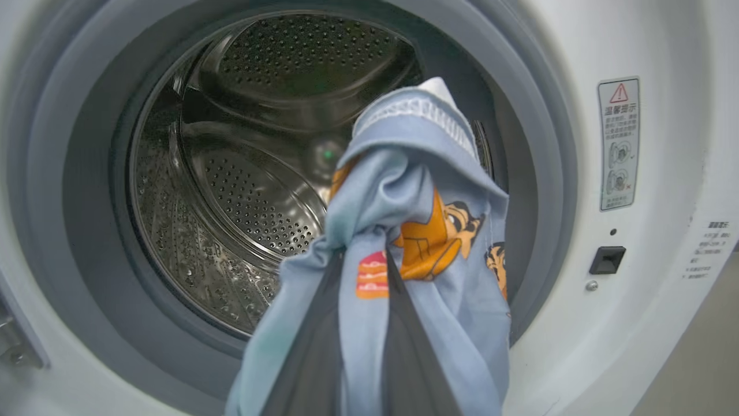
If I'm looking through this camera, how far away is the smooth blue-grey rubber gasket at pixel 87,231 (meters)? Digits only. 0.155
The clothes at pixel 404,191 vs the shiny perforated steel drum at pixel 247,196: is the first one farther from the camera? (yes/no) No
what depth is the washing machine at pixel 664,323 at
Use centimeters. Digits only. 19.9
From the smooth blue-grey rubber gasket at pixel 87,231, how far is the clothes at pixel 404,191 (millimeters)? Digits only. 184
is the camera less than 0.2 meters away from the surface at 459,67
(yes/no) Yes
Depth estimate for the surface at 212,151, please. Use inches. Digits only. 17.4
